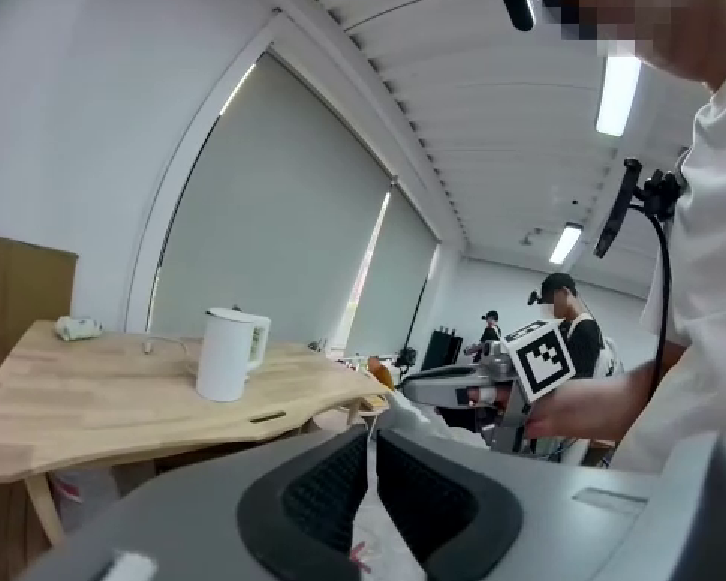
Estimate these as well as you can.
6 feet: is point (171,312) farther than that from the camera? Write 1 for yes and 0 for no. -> 0
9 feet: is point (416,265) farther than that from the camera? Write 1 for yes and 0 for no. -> 1
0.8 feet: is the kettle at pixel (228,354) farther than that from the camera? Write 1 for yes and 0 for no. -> 1
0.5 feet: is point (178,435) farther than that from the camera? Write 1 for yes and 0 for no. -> 1
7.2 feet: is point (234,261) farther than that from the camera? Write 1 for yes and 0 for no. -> 0
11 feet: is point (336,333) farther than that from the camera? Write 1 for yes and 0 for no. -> 0
